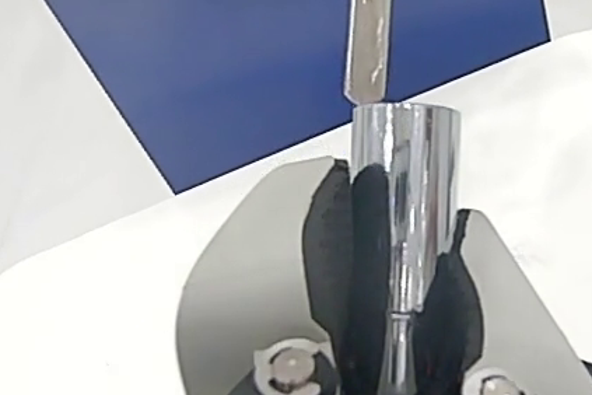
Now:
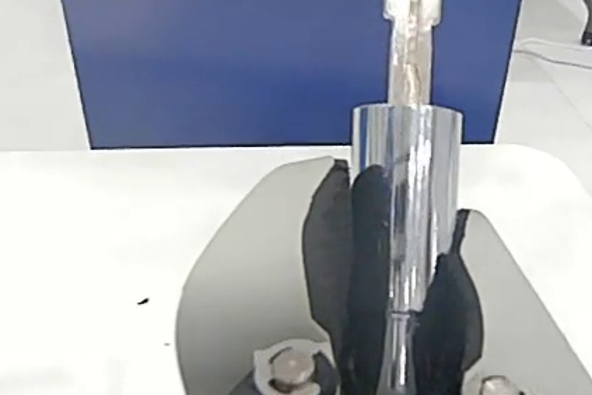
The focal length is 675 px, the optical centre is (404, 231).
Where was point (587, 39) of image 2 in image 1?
out of view
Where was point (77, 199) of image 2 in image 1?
[167, 249]
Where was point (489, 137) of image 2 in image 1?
[545, 38]
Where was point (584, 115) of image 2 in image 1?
out of view
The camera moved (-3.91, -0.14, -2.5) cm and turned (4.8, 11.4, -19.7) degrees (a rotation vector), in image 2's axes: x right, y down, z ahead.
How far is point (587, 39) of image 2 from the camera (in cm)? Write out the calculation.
Match in image 1: out of view, so can't triangulate
Depth ≈ 270.1 cm
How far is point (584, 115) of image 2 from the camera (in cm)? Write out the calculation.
Match in image 1: out of view, so can't triangulate
Depth ≈ 217.7 cm
